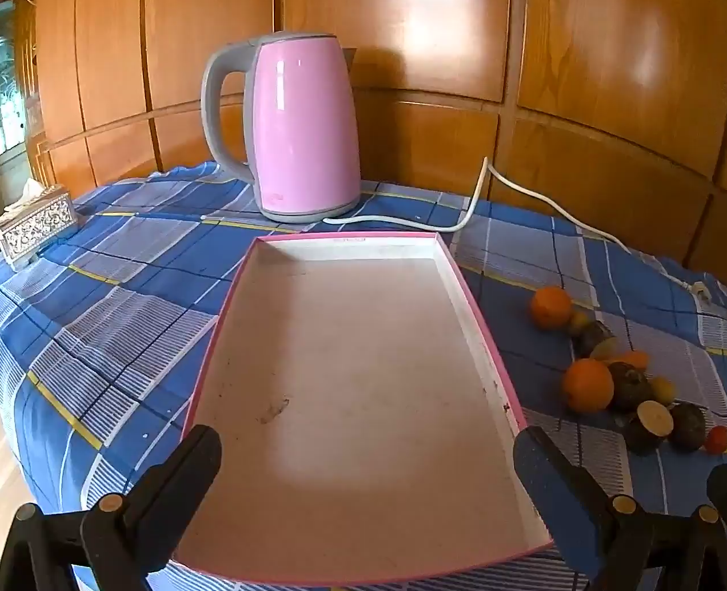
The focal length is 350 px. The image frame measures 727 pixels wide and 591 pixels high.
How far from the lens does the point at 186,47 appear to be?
0.516 meters

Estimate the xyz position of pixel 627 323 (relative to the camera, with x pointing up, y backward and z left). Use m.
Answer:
(-0.023, -0.293, -0.278)

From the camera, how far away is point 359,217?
41.4 cm

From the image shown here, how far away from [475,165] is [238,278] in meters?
0.397

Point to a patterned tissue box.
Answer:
(35, 226)

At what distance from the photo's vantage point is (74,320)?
0.283 meters

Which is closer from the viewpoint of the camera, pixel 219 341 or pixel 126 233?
pixel 219 341

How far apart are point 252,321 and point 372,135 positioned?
0.390 meters

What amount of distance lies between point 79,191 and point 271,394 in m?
1.207

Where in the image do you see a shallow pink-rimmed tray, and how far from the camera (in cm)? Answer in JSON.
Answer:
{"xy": [475, 320], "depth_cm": 24.2}

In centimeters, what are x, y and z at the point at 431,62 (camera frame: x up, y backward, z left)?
(34.5, -42.9, -9.7)

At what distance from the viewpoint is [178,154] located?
26.97 inches

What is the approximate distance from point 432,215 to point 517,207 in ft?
0.520

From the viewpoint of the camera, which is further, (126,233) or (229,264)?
(126,233)

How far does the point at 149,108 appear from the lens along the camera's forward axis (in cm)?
62.6

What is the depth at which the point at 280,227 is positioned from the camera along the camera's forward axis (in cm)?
41.8

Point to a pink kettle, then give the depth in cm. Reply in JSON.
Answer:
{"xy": [301, 126], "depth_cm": 36.3}

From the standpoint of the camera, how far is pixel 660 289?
0.324 m

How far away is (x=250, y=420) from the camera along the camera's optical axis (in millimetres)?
201

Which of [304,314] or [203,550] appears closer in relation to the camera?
[203,550]
